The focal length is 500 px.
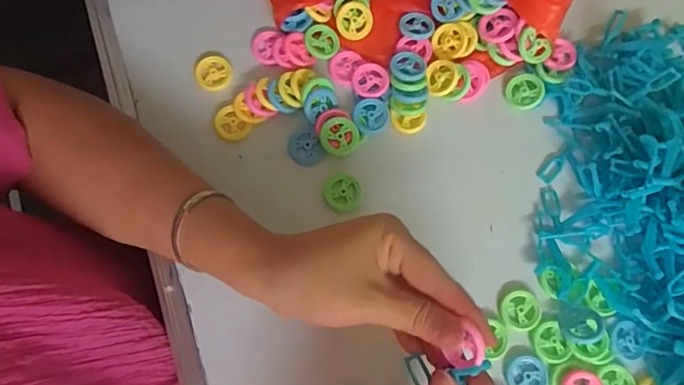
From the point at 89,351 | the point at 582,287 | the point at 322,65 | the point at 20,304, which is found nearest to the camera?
the point at 20,304

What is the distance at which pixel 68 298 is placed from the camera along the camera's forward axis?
0.939 feet

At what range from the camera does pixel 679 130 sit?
34.2 centimetres

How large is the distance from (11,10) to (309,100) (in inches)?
48.33

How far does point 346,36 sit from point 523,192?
0.192 metres

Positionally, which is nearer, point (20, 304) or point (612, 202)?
point (20, 304)

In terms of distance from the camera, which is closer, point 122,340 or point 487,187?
point 122,340

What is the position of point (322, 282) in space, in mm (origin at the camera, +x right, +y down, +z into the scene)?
(-11, 49, 269)

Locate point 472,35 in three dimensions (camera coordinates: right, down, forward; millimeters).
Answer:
(107, -128, 403)

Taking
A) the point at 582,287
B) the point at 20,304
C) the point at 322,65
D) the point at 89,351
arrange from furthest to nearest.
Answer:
the point at 322,65
the point at 582,287
the point at 89,351
the point at 20,304

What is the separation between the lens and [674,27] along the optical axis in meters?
0.419

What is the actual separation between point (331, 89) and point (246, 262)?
165mm

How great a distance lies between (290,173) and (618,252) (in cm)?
25.7

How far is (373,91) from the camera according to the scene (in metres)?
0.395

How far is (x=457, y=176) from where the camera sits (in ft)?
1.270

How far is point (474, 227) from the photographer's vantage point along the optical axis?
381mm

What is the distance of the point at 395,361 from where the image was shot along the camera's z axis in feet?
1.251

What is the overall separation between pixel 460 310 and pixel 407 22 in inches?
9.80

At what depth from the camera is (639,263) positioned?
0.368m

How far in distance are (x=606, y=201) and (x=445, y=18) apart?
0.191 m

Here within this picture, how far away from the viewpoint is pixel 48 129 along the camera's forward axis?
12.91 inches

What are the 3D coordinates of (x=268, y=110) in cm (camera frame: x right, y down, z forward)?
(-5.7, -6.5, 39.0)

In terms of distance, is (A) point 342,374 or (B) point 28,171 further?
(A) point 342,374
